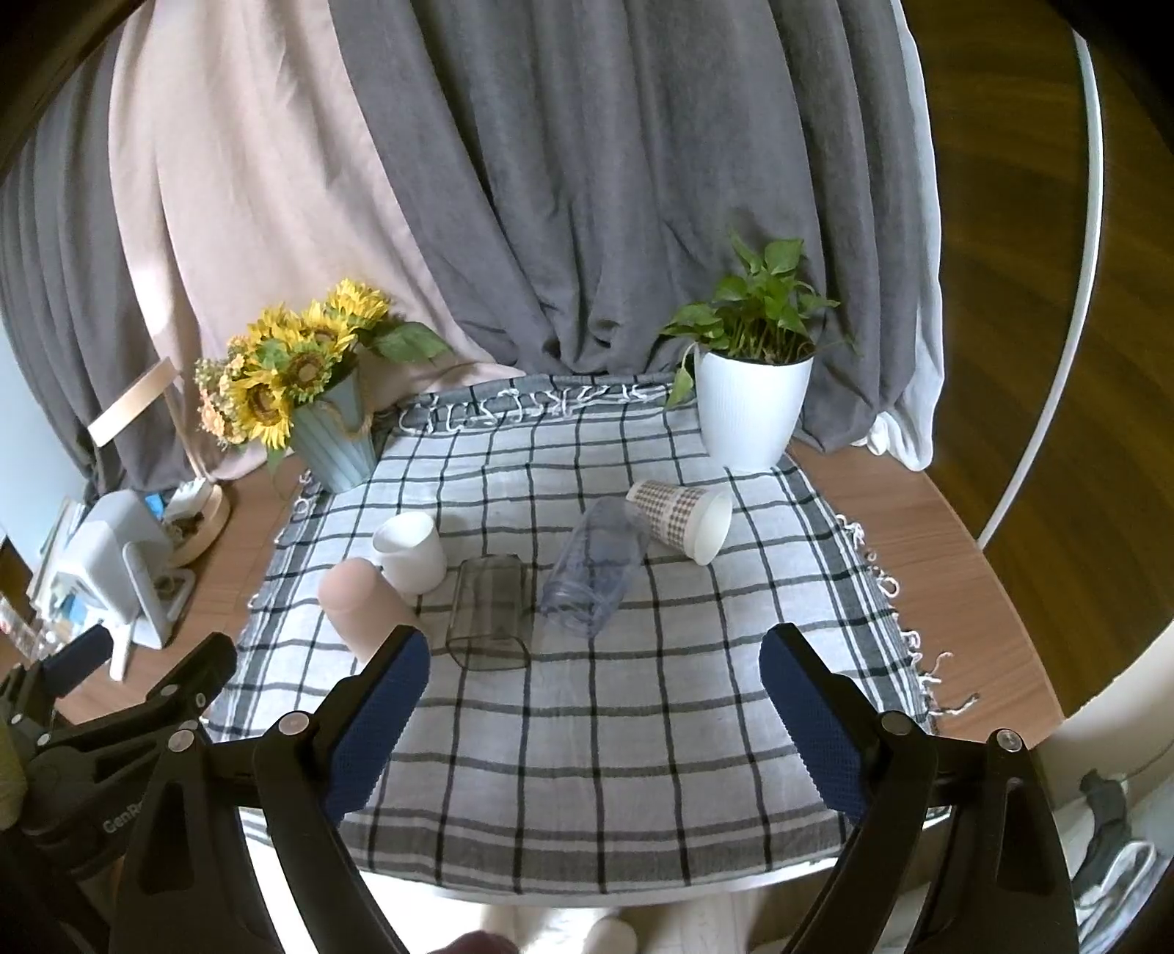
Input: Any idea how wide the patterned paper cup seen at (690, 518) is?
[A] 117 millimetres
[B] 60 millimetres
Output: [B]
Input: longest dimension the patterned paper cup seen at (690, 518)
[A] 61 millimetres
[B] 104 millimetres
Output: [B]
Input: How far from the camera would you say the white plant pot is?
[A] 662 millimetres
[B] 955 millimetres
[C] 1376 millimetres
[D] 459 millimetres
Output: [D]
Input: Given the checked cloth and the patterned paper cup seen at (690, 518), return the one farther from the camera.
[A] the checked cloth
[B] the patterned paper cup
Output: [B]
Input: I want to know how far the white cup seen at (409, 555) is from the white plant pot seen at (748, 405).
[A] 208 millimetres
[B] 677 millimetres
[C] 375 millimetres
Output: [C]
